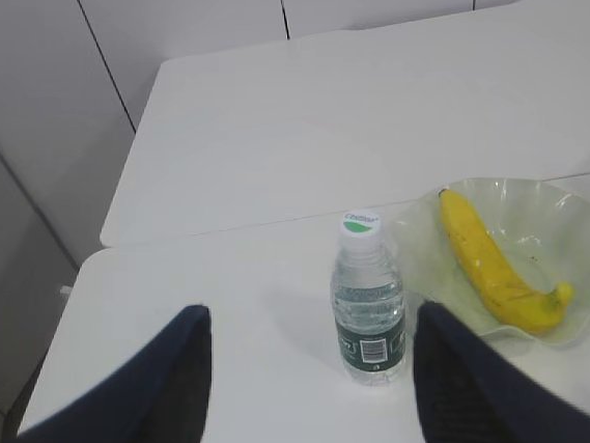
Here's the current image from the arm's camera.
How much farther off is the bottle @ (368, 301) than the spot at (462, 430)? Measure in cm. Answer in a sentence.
Along the viewing axis, the bottle @ (368, 301) lies beyond the spot at (462, 430) by 29.6 centimeters.
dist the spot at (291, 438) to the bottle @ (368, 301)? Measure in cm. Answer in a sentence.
Between the spot at (291, 438) and the bottle @ (368, 301), the distance is 14.3 centimeters.
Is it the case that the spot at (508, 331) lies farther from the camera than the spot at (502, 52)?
Nope.
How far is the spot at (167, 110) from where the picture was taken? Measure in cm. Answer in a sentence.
The camera's distance to the spot at (167, 110) comes out to 89.9 centimeters.
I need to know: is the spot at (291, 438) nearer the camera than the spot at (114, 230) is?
Yep.
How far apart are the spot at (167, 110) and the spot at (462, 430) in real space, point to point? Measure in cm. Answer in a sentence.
The straight-line distance between the spot at (167, 110) and the spot at (462, 430) is 87.9 centimeters.
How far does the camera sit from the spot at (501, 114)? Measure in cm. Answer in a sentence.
The z-distance from the camera to the spot at (501, 114) is 72.4 centimeters.
